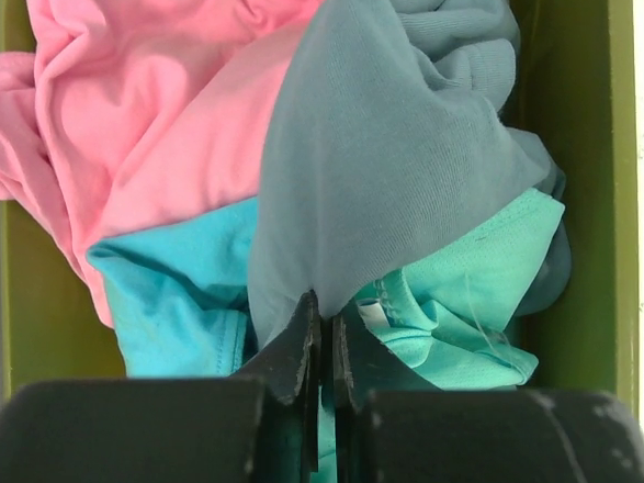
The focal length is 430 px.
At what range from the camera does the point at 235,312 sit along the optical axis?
0.20 meters

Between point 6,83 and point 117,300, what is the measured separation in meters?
0.11

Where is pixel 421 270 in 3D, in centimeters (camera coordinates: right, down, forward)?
(3.7, 1.1, 15.9)

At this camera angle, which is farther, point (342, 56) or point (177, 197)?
point (177, 197)

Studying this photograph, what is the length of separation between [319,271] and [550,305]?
0.446 feet

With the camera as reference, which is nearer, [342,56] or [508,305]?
[342,56]

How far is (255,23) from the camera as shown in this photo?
0.26 m

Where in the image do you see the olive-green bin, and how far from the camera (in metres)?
[586, 146], 0.170 metres

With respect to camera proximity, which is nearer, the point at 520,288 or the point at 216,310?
the point at 520,288

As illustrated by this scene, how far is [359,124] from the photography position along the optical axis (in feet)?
0.41

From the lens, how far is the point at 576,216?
17.9cm

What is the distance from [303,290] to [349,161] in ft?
0.15

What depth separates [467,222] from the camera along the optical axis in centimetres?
12.7

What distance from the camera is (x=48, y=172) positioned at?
205mm

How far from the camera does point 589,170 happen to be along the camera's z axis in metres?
0.17

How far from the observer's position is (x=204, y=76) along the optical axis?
227mm

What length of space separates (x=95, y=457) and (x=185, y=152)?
7.06 inches

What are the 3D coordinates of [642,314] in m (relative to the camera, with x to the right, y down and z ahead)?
(0.226, 0.051, 0.293)
